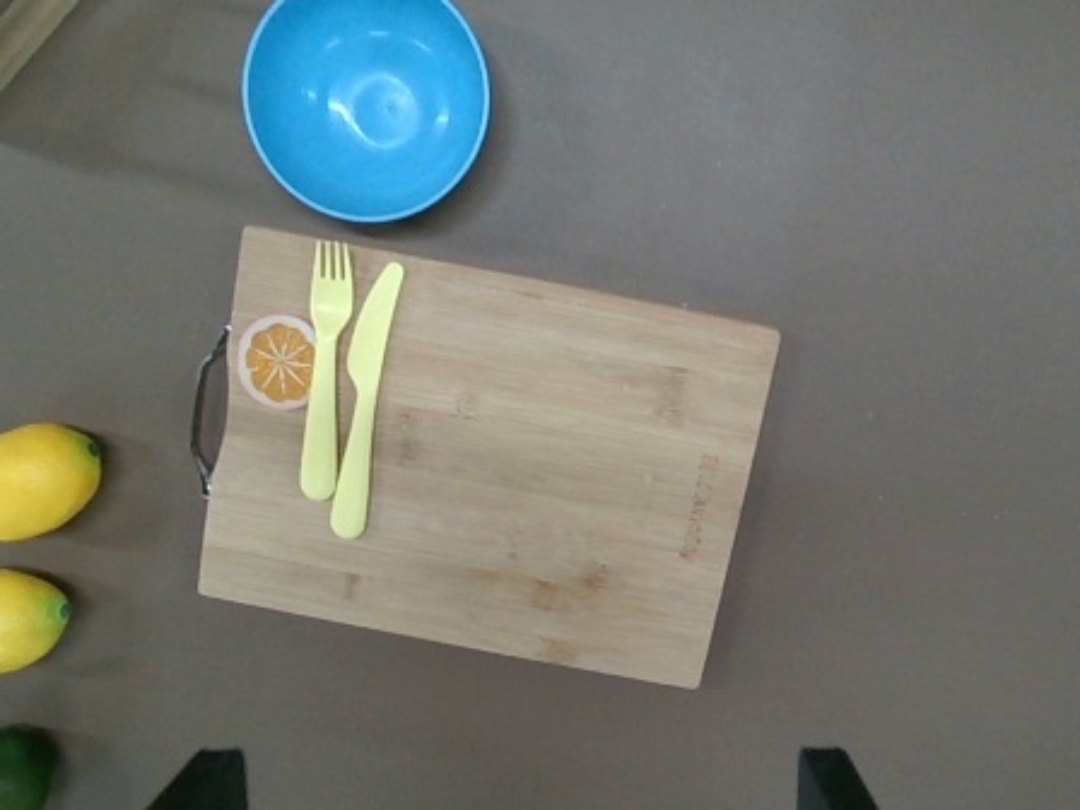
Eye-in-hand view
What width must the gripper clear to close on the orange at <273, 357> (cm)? Around 5 centimeters.
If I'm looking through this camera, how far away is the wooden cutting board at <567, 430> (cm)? Around 57 centimeters.
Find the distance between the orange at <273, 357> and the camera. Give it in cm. Around 57 centimeters.
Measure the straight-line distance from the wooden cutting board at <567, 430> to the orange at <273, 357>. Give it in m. Around 0.18 meters.
